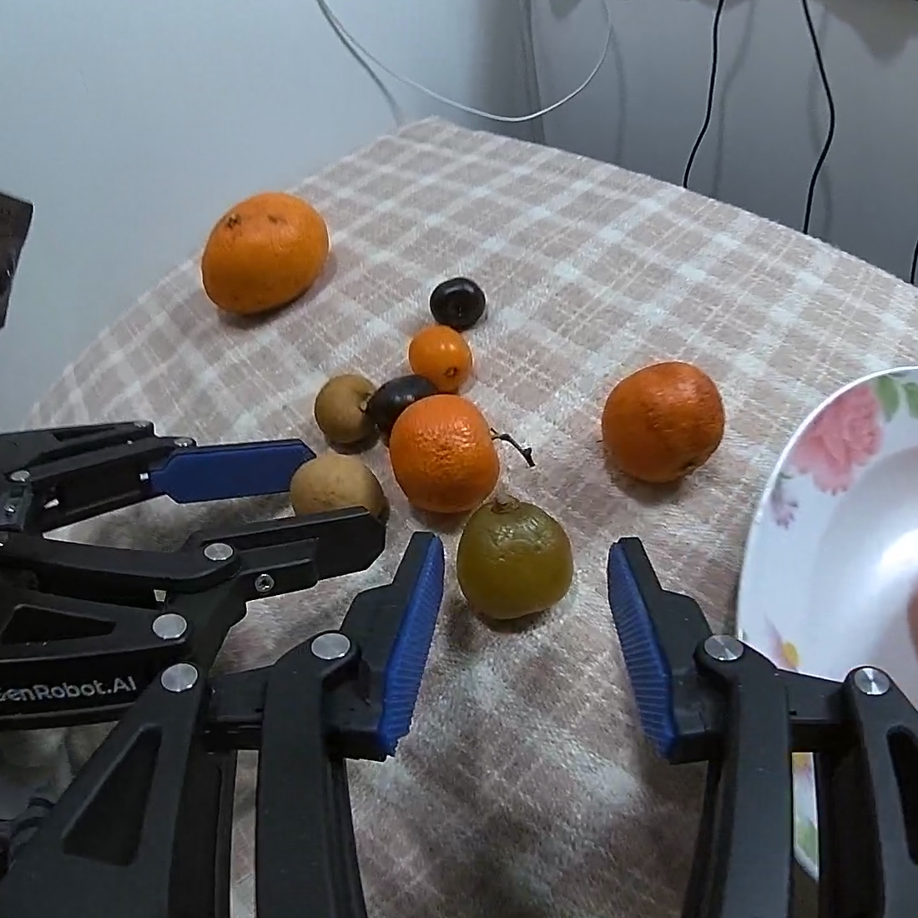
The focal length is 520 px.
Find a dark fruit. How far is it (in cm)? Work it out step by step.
Location: (458, 300)
Endpoints: (432, 293), (483, 312)
Size in the image = sqrt((483 - 432)^2 + (312 - 293)^2) = 54 px
Real size ≈ 2.3 cm
Depth = focal length * real size / size in the image = 520 * 2.3 / 54 = 22.1 cm
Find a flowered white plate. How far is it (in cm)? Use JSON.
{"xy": [861, 496], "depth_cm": 13.5}
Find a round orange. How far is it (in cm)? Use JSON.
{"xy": [264, 255], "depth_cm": 22.2}
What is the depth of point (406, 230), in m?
0.281
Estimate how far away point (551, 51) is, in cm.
44.5
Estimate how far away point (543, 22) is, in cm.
42.0
